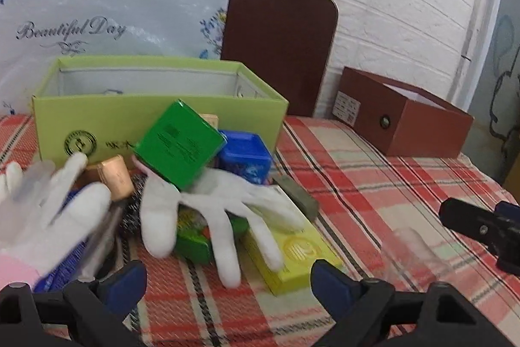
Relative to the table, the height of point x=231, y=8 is 0.17 m.
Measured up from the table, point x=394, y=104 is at 0.09 m.
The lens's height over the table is 0.20 m.
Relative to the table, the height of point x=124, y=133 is 0.05 m.
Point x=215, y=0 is 0.18 m above the table.
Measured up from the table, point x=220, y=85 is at 0.05 m.
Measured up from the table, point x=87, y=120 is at 0.06 m.
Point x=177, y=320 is 0.00 m above the table.
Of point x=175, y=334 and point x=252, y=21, point x=175, y=334 is lower.
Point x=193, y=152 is 0.06 m above the table.
